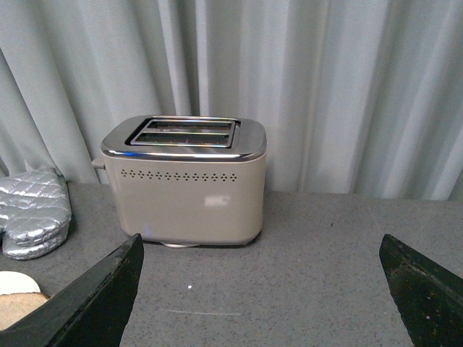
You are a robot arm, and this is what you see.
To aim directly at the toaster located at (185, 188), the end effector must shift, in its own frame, down.
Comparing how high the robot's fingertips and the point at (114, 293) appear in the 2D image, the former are higher.
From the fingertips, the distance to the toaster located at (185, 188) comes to 33.1 cm.
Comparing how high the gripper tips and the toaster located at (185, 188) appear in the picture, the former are lower.
